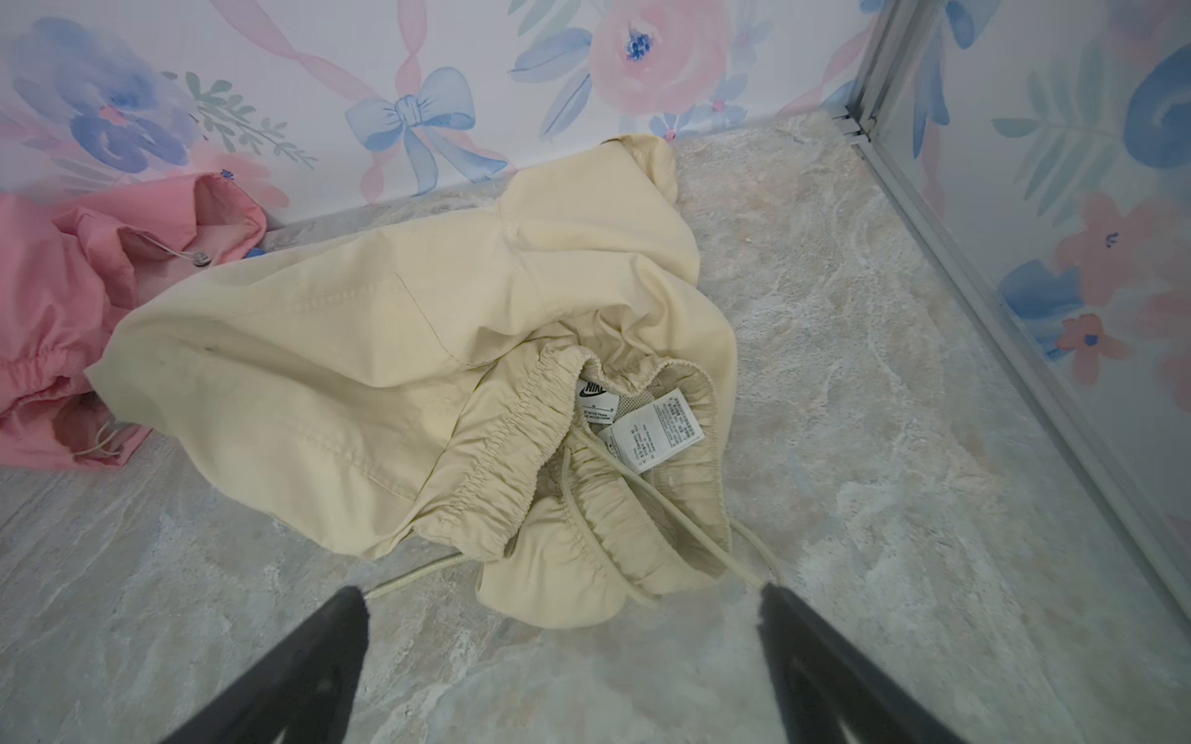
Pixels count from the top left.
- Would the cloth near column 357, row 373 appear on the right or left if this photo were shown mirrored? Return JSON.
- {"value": "right"}
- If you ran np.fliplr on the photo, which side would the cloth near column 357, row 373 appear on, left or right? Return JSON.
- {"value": "right"}
